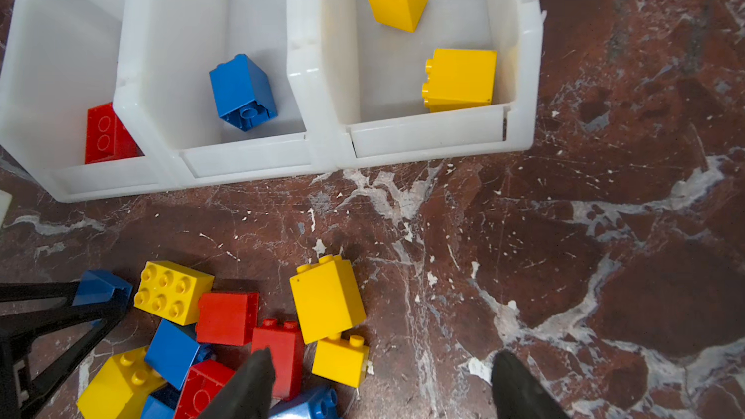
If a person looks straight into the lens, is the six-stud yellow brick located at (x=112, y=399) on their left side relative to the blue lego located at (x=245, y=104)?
no

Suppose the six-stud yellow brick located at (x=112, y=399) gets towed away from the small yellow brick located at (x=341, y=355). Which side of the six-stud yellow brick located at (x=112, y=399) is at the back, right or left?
right

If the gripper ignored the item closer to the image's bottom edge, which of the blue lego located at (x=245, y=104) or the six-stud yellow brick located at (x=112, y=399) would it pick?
the blue lego

